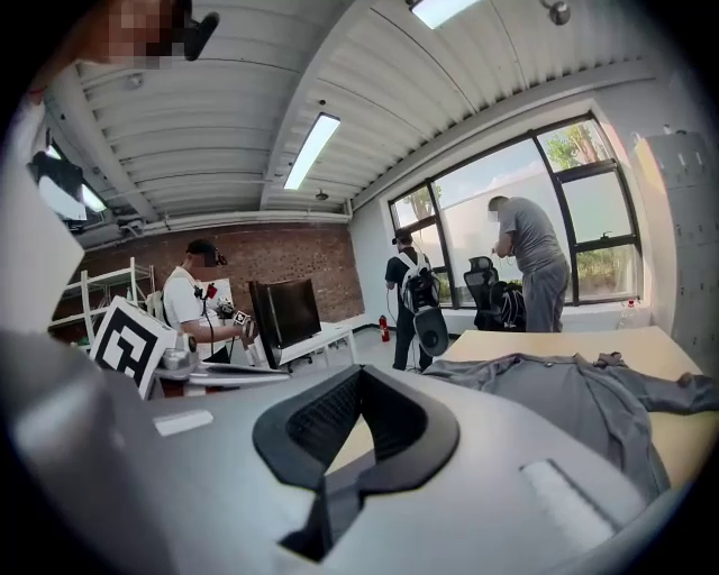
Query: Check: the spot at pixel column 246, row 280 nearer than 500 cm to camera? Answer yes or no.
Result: Yes
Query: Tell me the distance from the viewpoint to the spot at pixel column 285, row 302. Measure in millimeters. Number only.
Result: 1175
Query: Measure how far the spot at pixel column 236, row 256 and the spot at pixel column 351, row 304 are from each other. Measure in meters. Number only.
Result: 2.401
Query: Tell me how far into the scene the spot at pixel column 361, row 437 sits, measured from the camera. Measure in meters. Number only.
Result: 0.351
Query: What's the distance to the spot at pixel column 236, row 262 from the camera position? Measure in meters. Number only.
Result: 2.407
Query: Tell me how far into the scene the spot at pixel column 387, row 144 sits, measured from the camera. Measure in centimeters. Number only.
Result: 185.4
